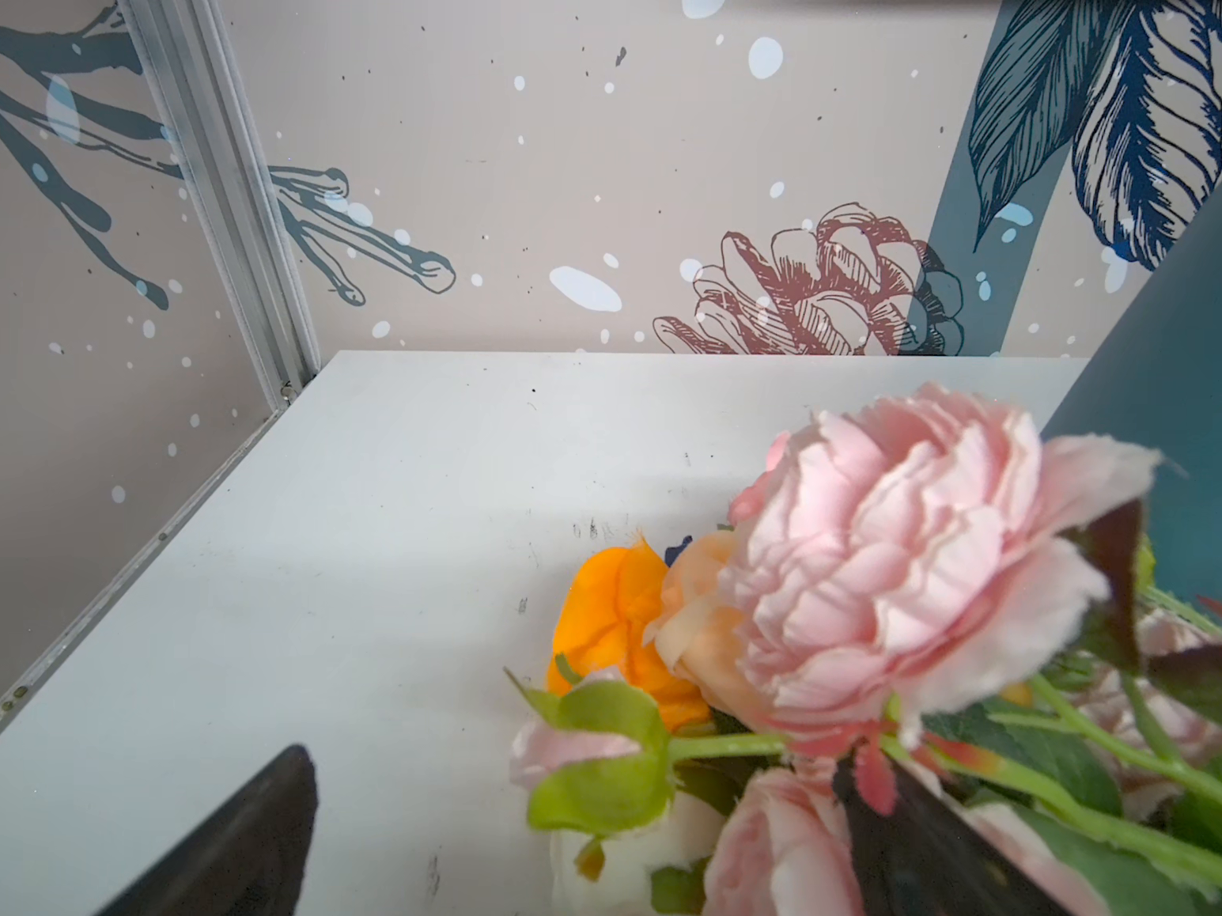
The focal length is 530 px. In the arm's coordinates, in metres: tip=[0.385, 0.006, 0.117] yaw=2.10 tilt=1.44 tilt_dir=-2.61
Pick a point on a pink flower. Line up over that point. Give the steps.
Pink flower: pixel (904, 581)
Going straight down, the gripper lands: below the picture
Error right in the picture ≈ 0.062 m
Error up in the picture ≈ 0.019 m
Picture right, in the arm's axes = (cos(yaw), sin(yaw)) = (cos(2.10), sin(2.10)) = (-0.505, 0.863)
Picture up, in the arm's axes = (-sin(yaw), cos(yaw)) = (-0.863, -0.505)
Move = error right · picture right + error up · picture up = 0.062 · (-0.505, 0.863) + 0.019 · (-0.863, -0.505) = (-0.048, 0.044) m
Target = tip + move = (0.385, 0.006) + (-0.048, 0.044) = (0.337, 0.050) m
Distance to move = √((-0.048)² + 0.044²) = 0.065 m
Lined up to begin with (within 0.02 m)? 0.065 ≥ 0.02, so no
